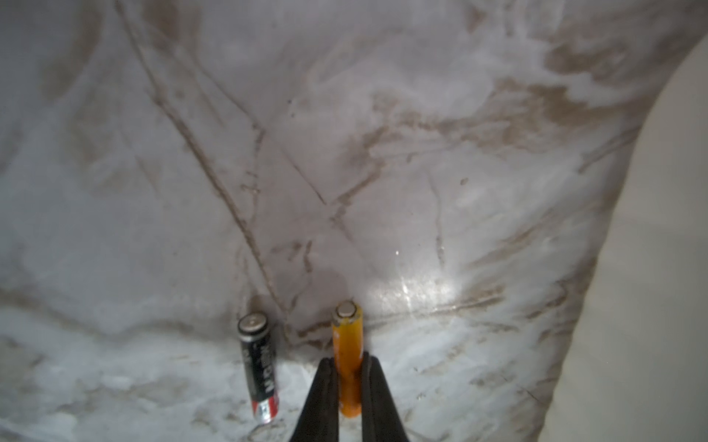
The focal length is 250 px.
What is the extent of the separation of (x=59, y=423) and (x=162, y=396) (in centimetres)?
4.7

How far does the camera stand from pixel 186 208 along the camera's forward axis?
0.076 meters

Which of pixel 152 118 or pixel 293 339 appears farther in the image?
pixel 293 339

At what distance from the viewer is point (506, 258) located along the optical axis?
8.9cm

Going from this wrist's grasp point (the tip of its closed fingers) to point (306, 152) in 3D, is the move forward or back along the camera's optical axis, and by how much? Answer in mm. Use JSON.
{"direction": "back", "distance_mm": 23}

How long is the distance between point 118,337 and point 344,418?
0.314 feet

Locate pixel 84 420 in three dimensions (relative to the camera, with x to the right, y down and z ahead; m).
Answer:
(-0.112, 0.075, 0.104)

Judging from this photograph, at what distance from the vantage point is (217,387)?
0.102 m

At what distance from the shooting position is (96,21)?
5.9 centimetres

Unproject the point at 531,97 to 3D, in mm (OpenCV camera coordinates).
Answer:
(52, -36, 71)

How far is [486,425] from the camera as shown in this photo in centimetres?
12.1

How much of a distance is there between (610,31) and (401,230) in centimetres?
7.4

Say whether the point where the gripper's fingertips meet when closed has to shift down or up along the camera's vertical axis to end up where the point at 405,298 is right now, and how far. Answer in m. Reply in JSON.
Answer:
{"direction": "up", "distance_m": 0.027}

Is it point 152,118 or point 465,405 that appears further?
point 465,405

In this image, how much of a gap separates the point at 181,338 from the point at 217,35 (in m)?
0.094

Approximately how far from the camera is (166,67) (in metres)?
0.063

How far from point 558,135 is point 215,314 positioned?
0.412 ft

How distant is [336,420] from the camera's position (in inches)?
3.18

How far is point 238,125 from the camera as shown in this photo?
6.9 cm

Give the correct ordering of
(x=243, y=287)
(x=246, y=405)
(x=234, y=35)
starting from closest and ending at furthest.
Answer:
(x=234, y=35) < (x=243, y=287) < (x=246, y=405)

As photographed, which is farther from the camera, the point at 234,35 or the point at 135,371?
the point at 135,371

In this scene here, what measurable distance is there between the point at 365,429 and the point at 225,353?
0.060m

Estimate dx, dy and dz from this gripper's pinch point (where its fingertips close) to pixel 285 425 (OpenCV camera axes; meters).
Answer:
(-0.029, 0.033, 0.018)

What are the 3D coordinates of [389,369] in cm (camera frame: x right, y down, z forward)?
(1.7, 5.5, 10.4)

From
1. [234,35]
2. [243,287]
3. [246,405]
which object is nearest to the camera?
[234,35]

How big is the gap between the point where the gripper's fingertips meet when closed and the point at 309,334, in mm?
20

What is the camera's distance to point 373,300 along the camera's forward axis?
0.300ft
